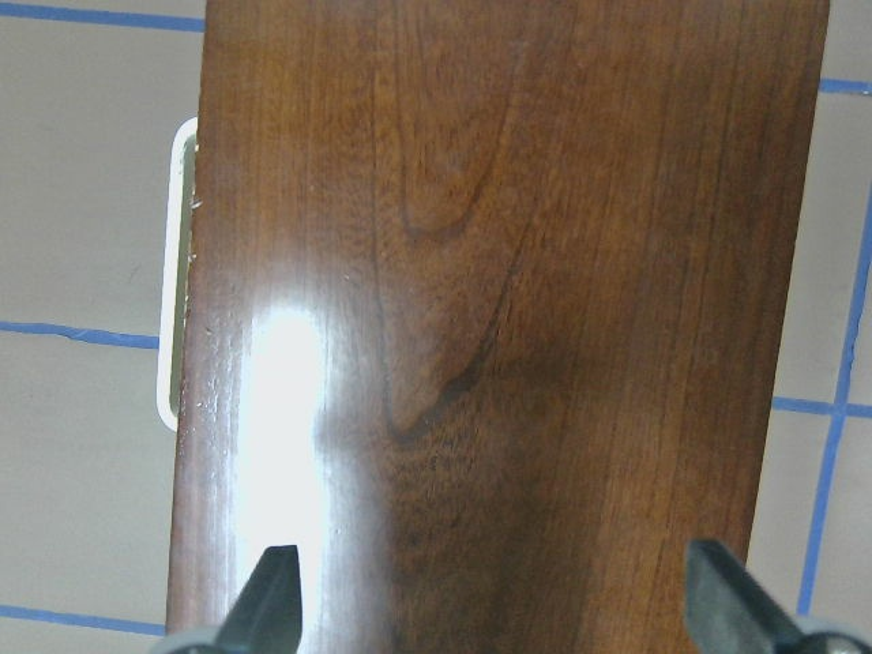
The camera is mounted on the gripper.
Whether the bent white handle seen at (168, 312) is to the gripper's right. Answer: no
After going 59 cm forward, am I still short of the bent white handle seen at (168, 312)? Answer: no
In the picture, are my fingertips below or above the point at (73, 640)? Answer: above
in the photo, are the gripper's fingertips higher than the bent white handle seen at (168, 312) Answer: no
